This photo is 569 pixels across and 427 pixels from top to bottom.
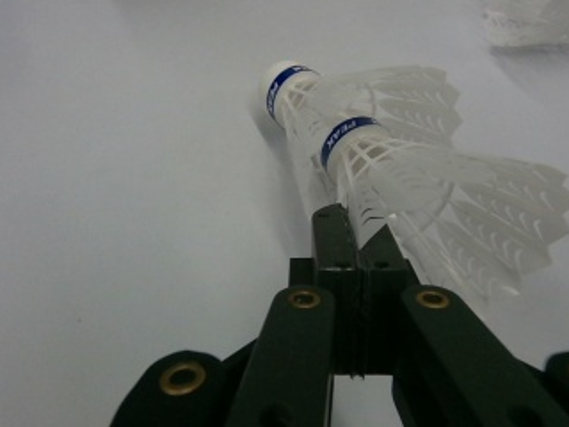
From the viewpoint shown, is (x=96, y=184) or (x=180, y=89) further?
(x=180, y=89)

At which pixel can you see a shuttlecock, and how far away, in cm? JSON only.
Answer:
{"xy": [379, 161], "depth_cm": 9.9}

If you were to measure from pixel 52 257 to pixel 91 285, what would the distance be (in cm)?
1.9

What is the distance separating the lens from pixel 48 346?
0.12m

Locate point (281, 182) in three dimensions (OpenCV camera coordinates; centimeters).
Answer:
(-0.1, -1.3, 15.7)

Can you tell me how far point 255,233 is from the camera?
0.474ft

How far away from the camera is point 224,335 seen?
0.12 meters

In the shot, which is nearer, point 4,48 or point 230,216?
point 230,216

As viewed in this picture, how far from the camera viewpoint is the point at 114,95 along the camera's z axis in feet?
0.59

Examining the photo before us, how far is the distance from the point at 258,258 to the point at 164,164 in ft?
0.19

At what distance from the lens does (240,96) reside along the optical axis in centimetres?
18.2

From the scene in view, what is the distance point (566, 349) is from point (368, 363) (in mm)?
93

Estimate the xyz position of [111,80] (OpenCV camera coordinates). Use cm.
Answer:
(-8.1, -6.2, 18.6)

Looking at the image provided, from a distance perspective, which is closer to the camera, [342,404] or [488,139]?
[342,404]

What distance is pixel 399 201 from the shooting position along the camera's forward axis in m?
0.10

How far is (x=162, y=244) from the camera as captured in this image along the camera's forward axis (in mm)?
142

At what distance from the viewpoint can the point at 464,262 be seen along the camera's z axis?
11.6cm
